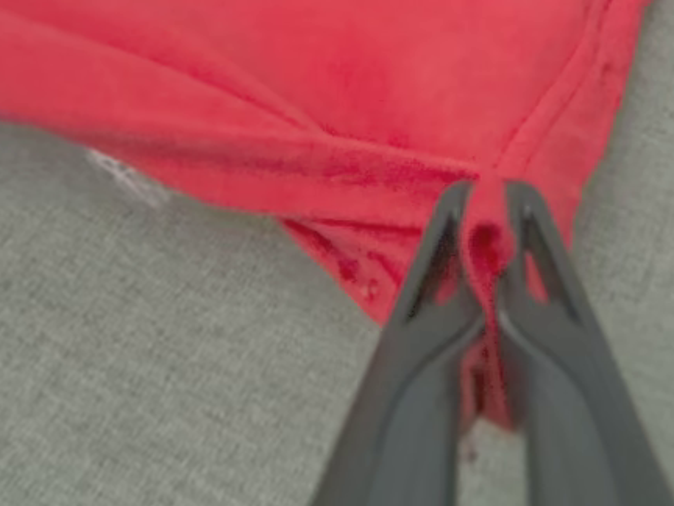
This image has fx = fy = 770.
Q1. From this vantage point, how far off is the surface at 217,458? Answer in mm.
A1. Around 169 millimetres.

Q2. From this vantage point, how far off is the surface at 64,238? Answer in mm.
A2. Around 194 millimetres.

Q3. From this vantage point, how far off is the surface at 510,71? Answer in mm.
A3. Around 187 millimetres.

Q4. From this vantage point, how far off is the surface at 180,228? Answer in mm.
A4. Around 191 millimetres.

Q5. From this vantage point, how far off is the surface at 607,264? Answer in mm.
A5. Around 173 millimetres.

Q6. From this vantage point, how far off is the surface at 609,450? Answer in mm.
A6. Around 64 millimetres.

